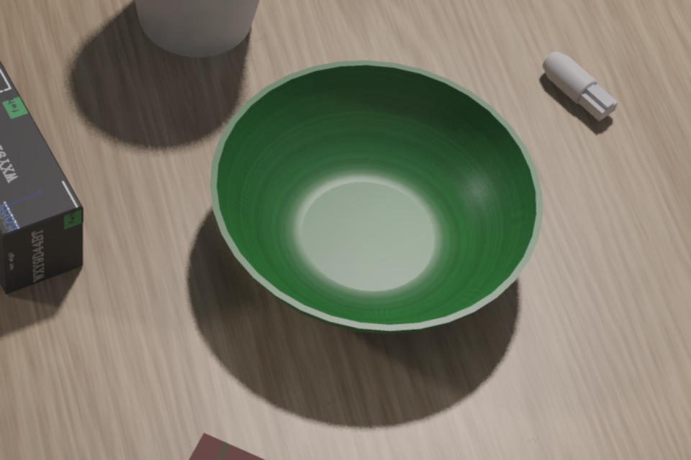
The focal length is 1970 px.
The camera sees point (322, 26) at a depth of 39.3 inches.
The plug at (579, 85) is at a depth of 38.5 inches.
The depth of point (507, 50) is 39.5 inches.
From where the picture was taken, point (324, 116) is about 37.0 inches away.
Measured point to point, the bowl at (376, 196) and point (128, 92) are 5.2 inches apart.
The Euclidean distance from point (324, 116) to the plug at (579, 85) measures 5.2 inches.
